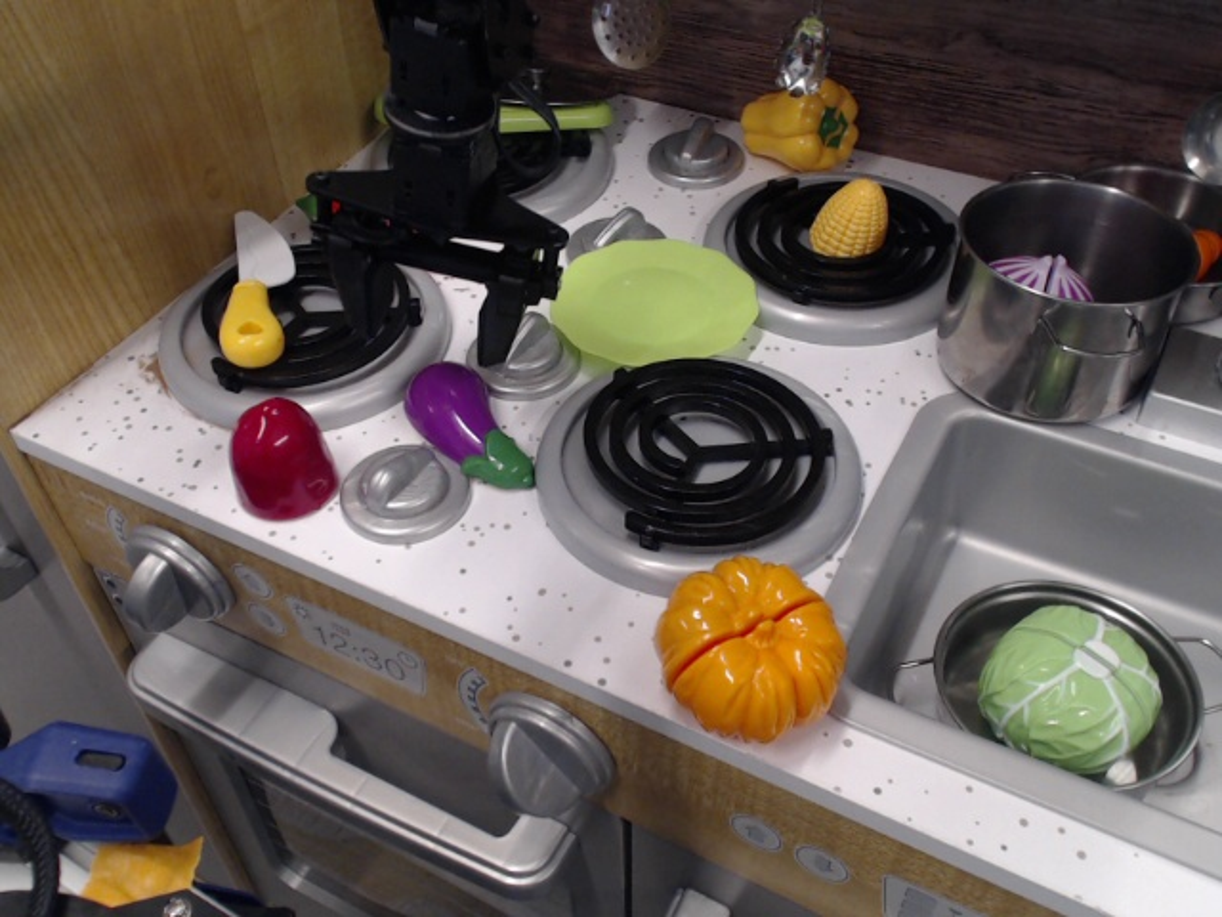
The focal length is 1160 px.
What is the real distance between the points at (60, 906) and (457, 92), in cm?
27.1
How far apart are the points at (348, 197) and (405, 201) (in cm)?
2.6
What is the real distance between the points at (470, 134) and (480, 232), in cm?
4.5
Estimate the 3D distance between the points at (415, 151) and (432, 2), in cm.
5.1
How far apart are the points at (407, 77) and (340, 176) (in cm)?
6.7
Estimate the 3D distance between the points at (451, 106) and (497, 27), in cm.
3.3
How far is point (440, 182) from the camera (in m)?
0.425
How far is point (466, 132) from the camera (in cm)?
40.5
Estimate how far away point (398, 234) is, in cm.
46.2
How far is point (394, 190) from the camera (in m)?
0.433
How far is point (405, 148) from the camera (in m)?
0.418
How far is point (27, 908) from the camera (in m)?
0.265
